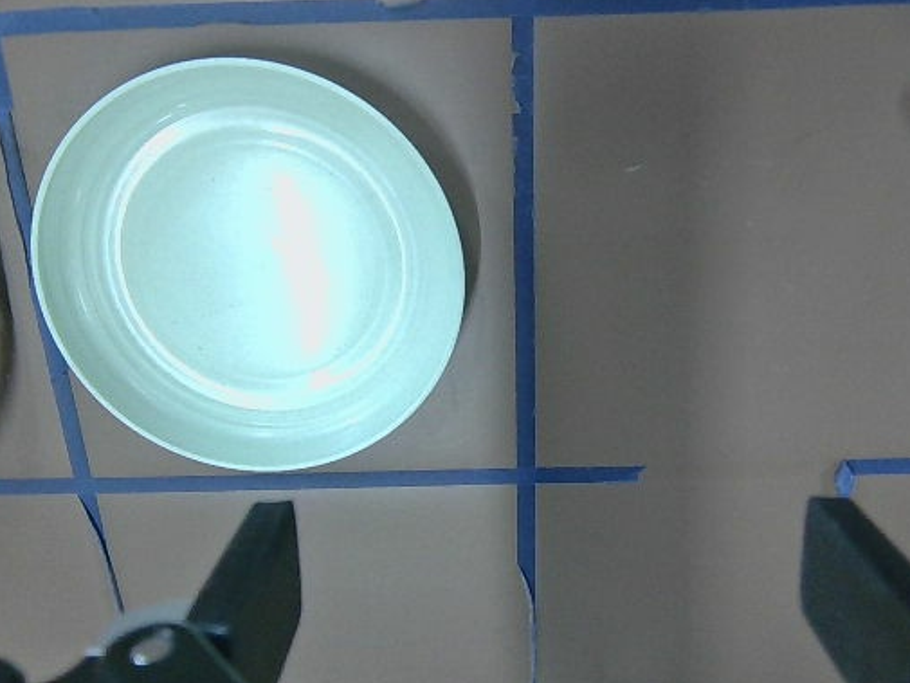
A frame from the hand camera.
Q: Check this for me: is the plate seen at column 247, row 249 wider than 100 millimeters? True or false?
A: True.
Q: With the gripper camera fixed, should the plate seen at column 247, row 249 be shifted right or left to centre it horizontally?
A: Right.
